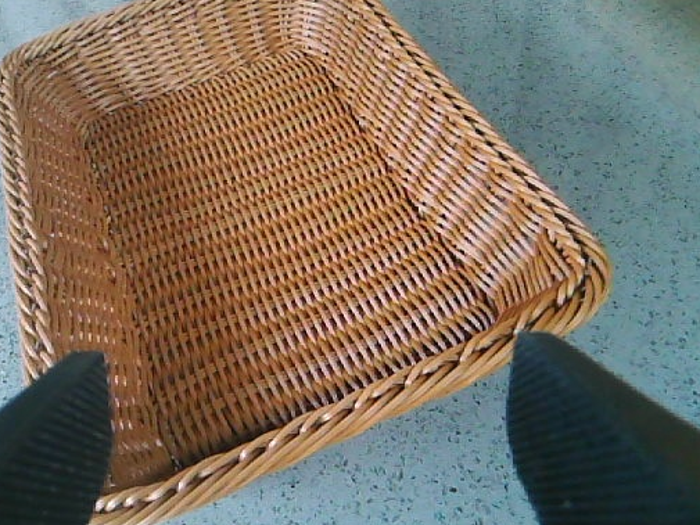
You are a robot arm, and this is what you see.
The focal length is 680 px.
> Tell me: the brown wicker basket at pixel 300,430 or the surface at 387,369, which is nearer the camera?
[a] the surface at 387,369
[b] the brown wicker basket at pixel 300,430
b
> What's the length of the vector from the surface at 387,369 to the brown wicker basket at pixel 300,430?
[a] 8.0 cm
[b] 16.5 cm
a
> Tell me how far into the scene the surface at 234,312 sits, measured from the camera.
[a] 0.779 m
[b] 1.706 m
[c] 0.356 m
c
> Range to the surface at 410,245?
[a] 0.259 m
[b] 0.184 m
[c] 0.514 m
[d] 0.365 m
d
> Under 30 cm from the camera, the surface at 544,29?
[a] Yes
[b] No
b
